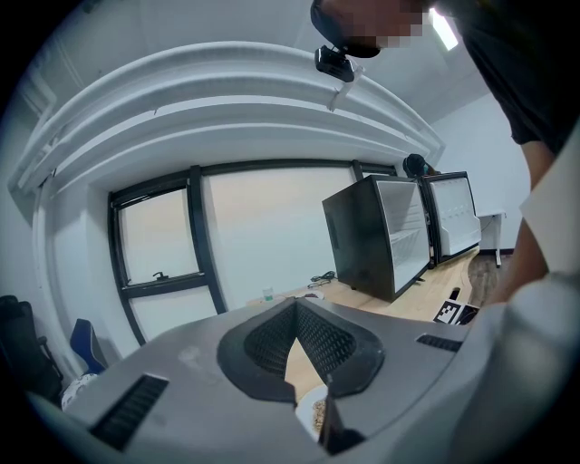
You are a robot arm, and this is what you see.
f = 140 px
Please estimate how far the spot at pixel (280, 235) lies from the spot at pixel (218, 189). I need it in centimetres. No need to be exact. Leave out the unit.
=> 65
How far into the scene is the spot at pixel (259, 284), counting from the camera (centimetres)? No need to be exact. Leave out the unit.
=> 106
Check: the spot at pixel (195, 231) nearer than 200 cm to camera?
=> Yes
